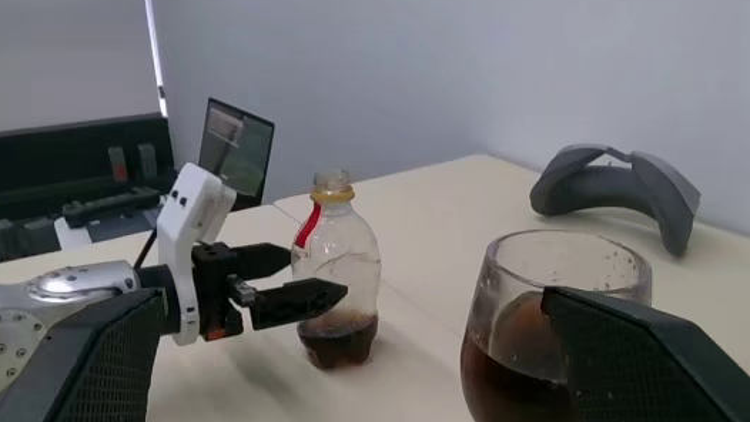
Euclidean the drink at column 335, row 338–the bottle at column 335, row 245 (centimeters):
7.3
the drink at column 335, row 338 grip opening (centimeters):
5.3
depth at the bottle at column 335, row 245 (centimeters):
40.4
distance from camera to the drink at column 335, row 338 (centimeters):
42.8
